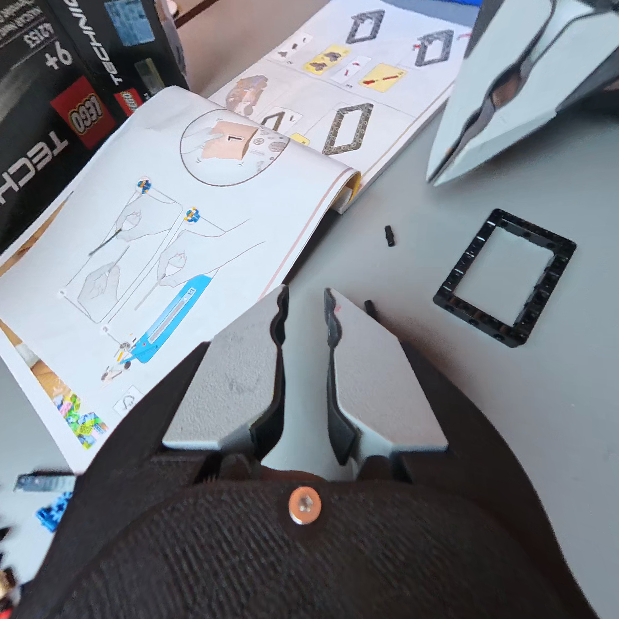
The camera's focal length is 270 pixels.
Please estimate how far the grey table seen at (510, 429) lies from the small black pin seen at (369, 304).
approx. 10 cm
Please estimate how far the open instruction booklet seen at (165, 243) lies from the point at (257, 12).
approx. 36 cm
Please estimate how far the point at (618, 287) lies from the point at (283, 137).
approx. 25 cm
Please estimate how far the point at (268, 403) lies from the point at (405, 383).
approx. 4 cm
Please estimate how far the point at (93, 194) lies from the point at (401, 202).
approx. 24 cm
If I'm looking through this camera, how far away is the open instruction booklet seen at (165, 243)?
approx. 20 cm
